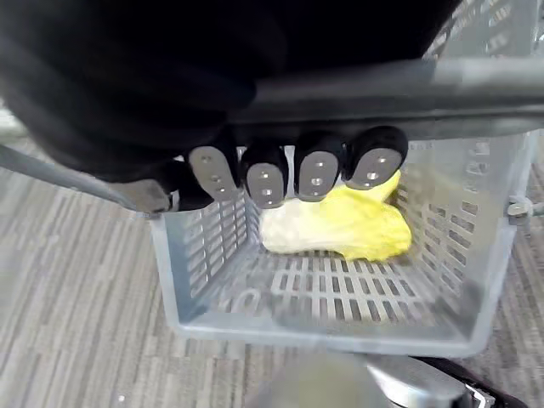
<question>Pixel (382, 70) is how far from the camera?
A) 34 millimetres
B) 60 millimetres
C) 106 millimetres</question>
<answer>B</answer>
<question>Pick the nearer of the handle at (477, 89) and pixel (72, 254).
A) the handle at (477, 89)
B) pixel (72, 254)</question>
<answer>A</answer>
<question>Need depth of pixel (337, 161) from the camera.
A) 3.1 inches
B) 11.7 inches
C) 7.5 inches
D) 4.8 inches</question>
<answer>A</answer>
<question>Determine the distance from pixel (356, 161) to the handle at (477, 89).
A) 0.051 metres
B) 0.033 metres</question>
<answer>B</answer>
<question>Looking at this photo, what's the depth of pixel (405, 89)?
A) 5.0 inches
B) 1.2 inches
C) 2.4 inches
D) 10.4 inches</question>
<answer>C</answer>
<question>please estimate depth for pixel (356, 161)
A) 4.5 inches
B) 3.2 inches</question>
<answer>B</answer>
